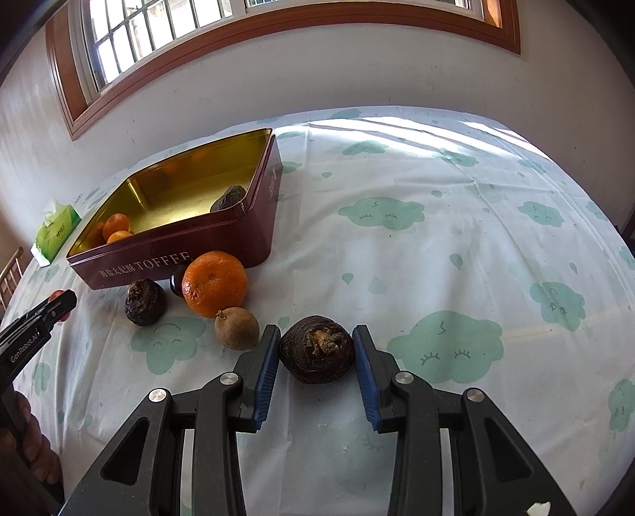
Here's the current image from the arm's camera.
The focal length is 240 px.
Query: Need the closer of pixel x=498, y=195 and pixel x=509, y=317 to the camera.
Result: Pixel x=509, y=317 is the nearer one.
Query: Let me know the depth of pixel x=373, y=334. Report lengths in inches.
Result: Its depth is about 5.0 in.
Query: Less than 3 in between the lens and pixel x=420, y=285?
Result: no
